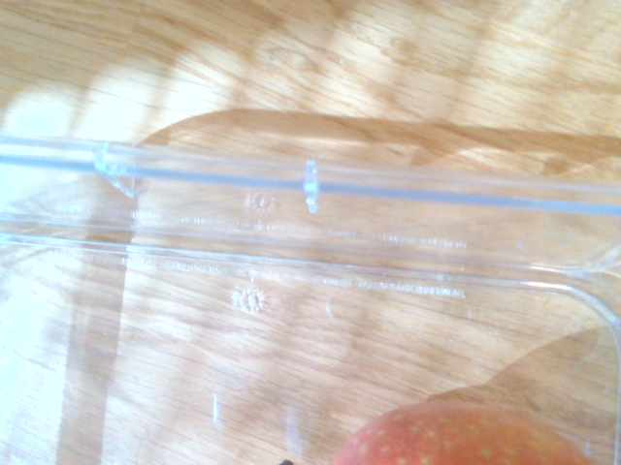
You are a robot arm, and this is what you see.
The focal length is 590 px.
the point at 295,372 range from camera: 275 mm.
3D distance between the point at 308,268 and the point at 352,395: 62 mm.
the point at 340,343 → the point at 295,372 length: 25 mm.
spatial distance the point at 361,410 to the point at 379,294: 54 mm.
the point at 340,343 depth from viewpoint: 274 mm.
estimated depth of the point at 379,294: 275 mm.
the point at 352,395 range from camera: 272 mm.
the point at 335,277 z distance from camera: 277 mm.
